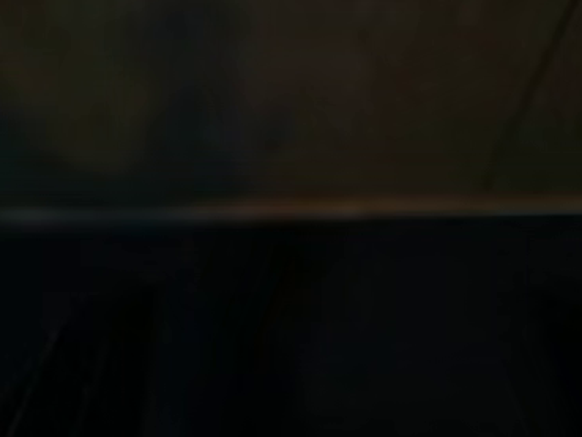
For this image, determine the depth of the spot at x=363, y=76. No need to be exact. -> 48 centimetres
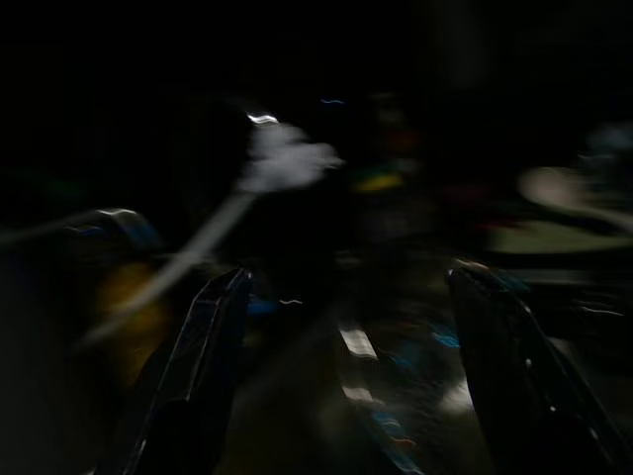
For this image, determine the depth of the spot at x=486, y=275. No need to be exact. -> 10 centimetres
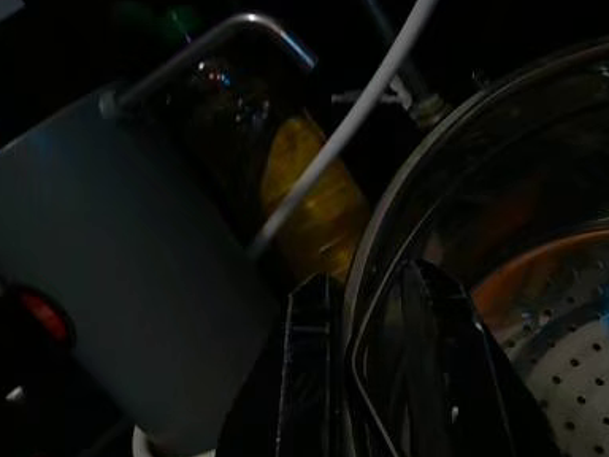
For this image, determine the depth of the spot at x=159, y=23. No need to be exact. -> 45 centimetres
